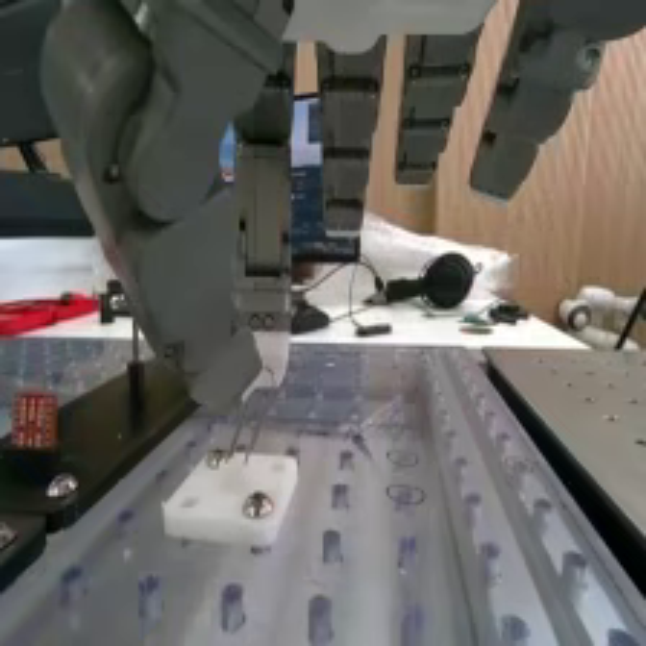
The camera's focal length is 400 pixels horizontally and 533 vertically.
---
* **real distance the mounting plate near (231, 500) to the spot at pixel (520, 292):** 253 cm
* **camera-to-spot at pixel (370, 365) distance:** 30 cm
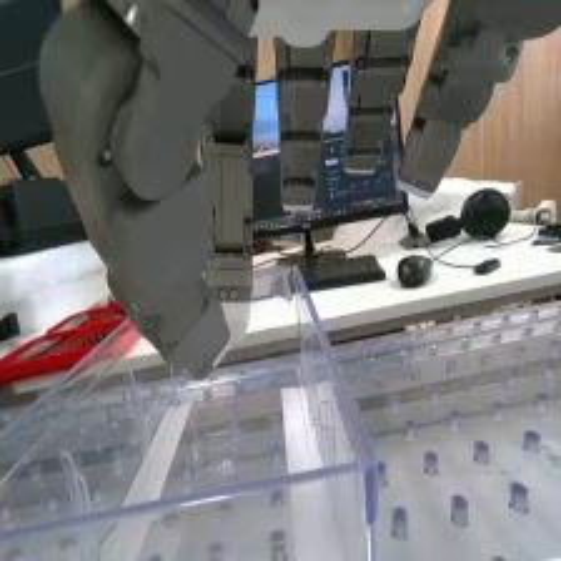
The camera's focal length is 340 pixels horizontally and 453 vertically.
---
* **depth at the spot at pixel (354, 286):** 70 cm
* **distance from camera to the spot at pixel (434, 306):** 57 cm
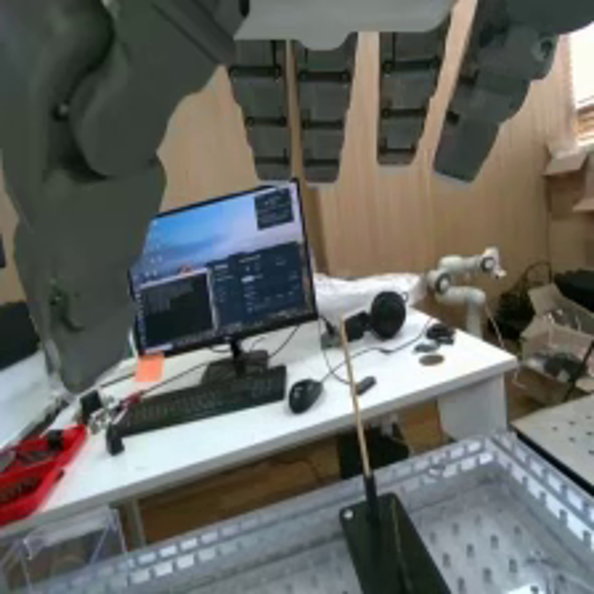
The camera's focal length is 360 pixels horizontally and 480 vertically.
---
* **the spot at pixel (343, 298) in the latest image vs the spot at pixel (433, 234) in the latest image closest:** the spot at pixel (343, 298) in the latest image
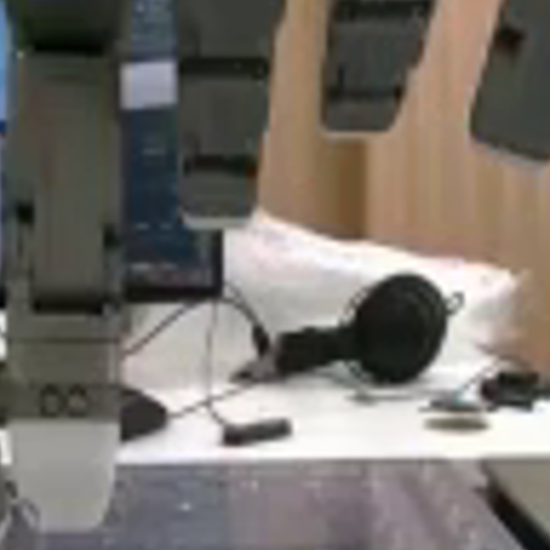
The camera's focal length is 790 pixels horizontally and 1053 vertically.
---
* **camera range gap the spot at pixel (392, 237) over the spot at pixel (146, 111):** 152 cm
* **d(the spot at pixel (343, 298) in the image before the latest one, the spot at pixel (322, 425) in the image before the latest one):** 45 cm
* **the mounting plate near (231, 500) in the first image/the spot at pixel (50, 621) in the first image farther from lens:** the mounting plate near (231, 500) in the first image
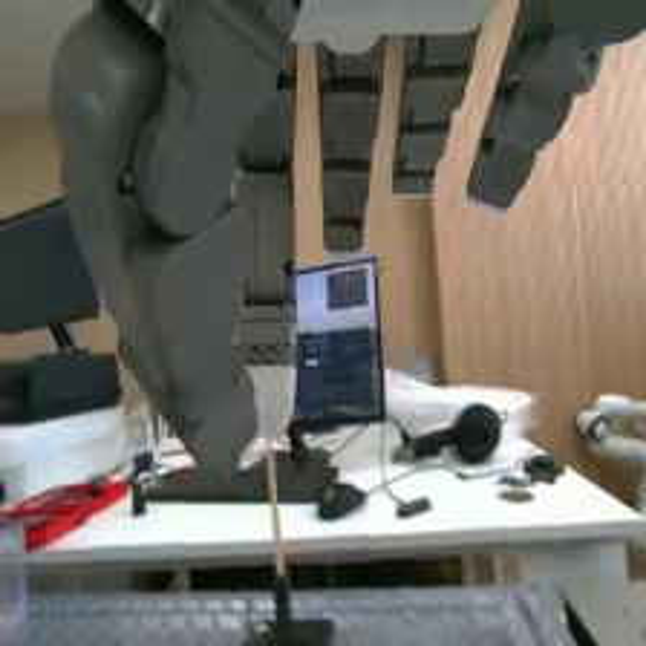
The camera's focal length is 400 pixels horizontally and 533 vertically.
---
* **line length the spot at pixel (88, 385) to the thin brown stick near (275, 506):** 118 cm
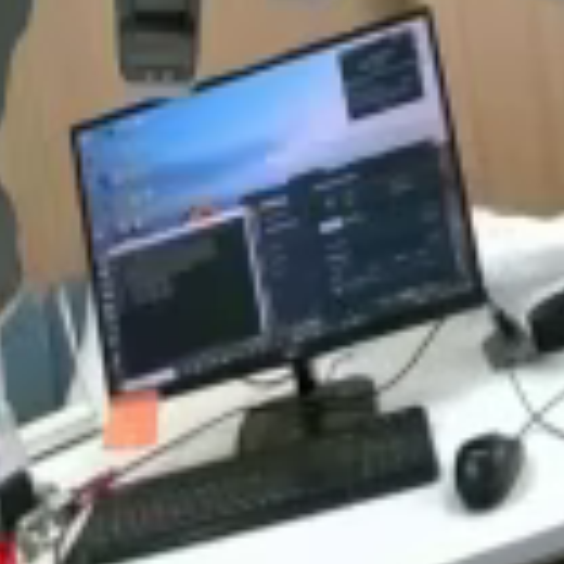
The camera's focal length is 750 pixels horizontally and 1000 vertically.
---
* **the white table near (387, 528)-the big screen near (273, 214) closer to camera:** the white table
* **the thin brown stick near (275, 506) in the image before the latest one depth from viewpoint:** 30 cm
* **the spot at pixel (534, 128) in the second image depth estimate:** 255 cm
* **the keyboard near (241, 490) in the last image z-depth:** 90 cm
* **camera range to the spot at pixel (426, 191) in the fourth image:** 250 cm
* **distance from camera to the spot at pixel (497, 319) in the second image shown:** 28 cm
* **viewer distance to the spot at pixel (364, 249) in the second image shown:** 103 cm
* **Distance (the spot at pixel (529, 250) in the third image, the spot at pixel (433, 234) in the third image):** 94 cm
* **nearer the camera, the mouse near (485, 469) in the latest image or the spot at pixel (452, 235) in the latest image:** the mouse near (485, 469) in the latest image
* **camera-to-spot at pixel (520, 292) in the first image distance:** 236 cm
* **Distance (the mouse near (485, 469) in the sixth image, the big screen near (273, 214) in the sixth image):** 41 cm
